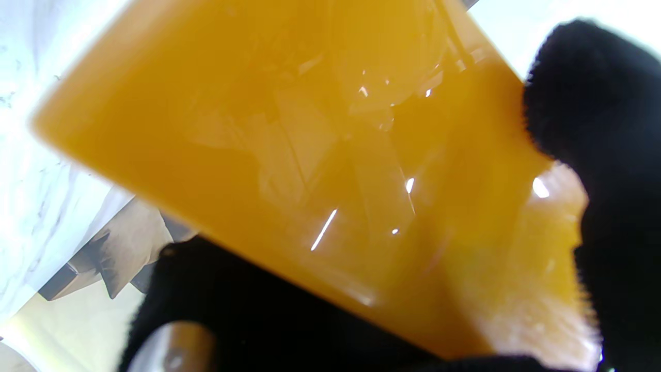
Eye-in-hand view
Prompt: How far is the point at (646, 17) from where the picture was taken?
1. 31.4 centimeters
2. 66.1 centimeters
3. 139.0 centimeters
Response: 2

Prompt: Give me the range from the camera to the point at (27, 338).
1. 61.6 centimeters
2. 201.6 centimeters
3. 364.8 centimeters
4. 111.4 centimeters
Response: 1

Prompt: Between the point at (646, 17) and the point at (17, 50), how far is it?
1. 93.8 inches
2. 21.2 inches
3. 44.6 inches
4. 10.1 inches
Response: 3

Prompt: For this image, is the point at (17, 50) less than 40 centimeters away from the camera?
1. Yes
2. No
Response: 1

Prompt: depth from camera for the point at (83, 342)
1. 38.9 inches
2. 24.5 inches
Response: 2

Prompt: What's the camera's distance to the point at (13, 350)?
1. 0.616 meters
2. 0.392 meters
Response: 1

